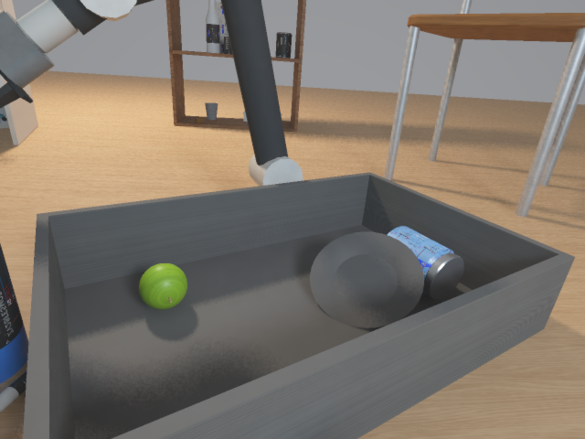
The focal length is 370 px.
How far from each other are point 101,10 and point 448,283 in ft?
2.099

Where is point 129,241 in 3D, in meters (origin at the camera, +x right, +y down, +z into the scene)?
(-0.250, 0.034, 0.563)

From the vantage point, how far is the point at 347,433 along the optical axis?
1.129 feet

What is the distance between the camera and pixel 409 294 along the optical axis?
526mm

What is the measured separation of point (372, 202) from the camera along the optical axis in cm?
78.2

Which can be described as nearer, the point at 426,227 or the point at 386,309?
the point at 386,309

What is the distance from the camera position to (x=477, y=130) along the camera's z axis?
88.19 inches

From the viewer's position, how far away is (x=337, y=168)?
4.081ft

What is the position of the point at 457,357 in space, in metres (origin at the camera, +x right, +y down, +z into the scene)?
(0.184, 0.153, 0.409)

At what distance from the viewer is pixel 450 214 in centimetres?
62.2

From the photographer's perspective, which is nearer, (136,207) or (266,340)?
(266,340)

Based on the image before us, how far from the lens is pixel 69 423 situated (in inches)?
12.71

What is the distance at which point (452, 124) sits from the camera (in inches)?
93.85

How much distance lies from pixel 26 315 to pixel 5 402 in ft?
0.517

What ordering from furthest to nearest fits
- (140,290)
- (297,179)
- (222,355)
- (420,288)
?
(297,179)
(420,288)
(140,290)
(222,355)

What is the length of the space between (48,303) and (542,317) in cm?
59.7

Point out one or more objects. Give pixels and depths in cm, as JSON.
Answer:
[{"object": "plate", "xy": [366, 280], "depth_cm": 56.2}]

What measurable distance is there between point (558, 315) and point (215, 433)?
56.2cm
